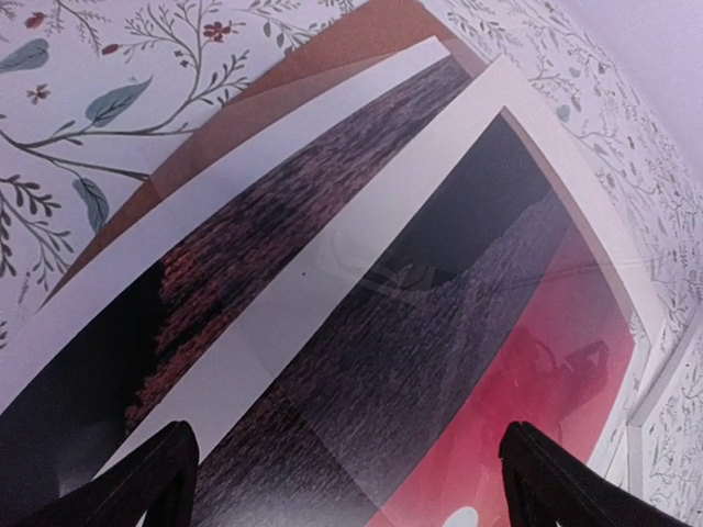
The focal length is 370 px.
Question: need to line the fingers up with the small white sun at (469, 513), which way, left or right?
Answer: right

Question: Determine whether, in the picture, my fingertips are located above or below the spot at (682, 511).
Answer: Above

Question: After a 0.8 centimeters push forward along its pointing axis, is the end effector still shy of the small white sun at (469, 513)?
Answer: Yes

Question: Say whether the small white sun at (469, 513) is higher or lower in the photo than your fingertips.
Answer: Lower

